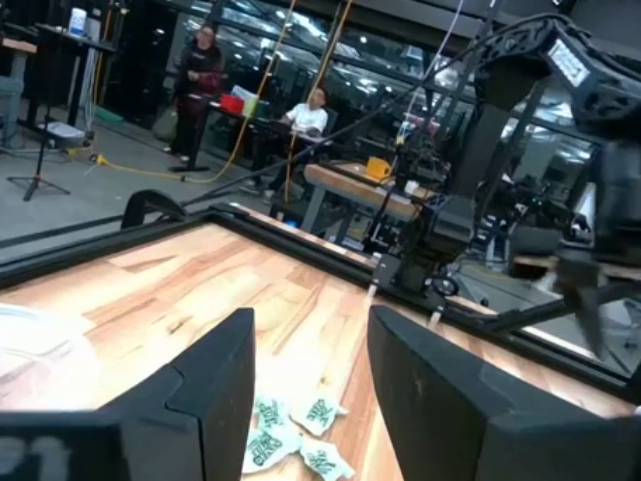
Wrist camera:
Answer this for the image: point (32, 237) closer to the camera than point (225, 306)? no
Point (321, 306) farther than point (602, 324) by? 0.236 metres
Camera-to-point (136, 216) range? 0.707 metres
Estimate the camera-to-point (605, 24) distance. 4.228 metres
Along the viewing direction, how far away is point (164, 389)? 0.064 metres
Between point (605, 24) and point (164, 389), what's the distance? 5.216 metres
